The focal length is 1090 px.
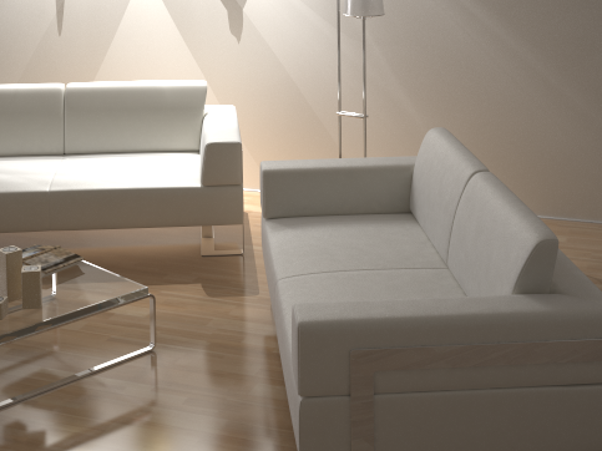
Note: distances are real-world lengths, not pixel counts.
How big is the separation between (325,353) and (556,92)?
303 centimetres

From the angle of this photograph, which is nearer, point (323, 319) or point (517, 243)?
point (323, 319)

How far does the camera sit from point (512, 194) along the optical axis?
3.59 meters

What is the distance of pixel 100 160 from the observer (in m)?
5.46

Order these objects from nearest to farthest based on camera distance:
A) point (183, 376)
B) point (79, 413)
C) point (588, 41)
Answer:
point (79, 413) → point (183, 376) → point (588, 41)

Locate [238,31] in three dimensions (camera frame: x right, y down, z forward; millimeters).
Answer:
(-353, -1078, 6138)

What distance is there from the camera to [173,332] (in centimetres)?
449

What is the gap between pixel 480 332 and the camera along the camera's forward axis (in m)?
3.09

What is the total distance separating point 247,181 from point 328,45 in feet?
3.10

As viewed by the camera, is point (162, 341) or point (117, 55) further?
point (117, 55)

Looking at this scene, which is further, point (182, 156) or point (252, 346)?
point (182, 156)

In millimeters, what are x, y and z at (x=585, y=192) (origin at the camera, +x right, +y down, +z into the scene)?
(1454, -173, 5746)

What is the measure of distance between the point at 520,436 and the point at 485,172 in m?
0.99

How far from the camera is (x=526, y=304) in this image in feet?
10.3

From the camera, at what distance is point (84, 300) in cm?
411

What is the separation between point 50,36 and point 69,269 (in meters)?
2.58

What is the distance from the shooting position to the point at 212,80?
6278 millimetres

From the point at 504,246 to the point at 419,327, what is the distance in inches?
18.6

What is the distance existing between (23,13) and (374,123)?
2307 millimetres

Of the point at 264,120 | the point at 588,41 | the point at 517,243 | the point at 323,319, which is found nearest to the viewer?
the point at 323,319

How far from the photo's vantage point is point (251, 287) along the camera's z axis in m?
4.95

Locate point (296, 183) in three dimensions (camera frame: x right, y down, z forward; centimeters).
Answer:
(-2, -17, 457)

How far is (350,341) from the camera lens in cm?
306
